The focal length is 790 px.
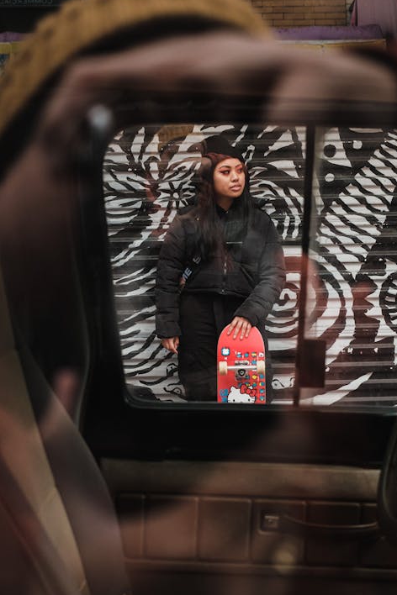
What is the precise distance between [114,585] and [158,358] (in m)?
1.80

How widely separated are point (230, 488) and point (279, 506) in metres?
0.16

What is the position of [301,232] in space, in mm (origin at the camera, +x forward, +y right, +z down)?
(2520, 331, -209)

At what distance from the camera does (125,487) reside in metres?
2.41

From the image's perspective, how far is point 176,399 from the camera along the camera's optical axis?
256 centimetres

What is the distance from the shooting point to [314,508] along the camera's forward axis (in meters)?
2.37

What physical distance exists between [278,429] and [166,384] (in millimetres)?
645

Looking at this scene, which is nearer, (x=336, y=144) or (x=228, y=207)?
(x=336, y=144)

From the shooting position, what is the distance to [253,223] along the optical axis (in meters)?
3.64

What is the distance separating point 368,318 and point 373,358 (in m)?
1.89

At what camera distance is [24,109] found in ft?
3.29

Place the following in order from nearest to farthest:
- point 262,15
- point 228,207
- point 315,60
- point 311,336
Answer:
point 262,15 → point 315,60 → point 311,336 → point 228,207

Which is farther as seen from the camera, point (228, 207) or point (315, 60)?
point (228, 207)

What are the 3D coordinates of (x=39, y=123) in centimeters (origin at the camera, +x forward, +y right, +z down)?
(111, -23, -25)

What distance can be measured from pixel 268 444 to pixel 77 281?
770 mm

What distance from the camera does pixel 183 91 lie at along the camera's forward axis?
1969 millimetres

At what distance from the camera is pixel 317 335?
264 centimetres

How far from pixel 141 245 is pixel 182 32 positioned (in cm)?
281

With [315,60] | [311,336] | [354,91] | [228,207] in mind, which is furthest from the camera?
[228,207]

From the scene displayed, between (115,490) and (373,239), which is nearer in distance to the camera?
(115,490)

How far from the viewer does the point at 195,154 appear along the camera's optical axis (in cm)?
334

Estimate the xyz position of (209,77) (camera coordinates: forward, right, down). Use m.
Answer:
(1.64, 0.02, -0.46)

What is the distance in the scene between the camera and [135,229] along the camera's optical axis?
3.16m
